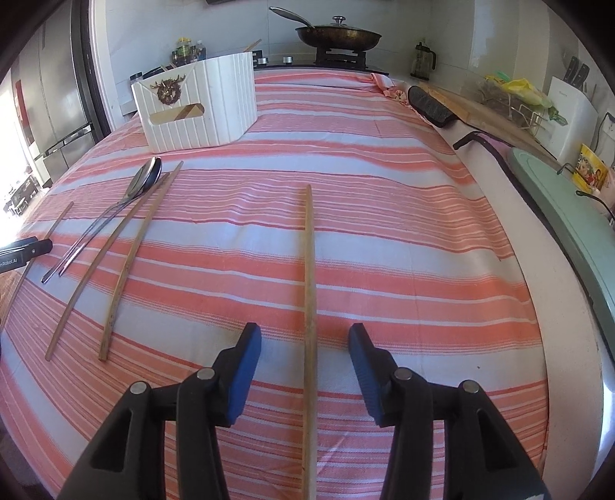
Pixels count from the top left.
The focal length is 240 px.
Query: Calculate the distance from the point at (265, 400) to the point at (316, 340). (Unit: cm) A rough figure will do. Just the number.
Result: 4
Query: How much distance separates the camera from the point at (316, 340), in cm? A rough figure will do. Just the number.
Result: 12
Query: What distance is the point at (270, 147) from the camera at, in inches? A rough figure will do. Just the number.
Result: 10
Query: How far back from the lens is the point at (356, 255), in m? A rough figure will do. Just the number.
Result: 0.16
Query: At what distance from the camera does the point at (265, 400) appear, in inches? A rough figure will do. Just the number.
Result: 4
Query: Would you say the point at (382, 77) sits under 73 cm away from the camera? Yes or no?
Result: Yes.
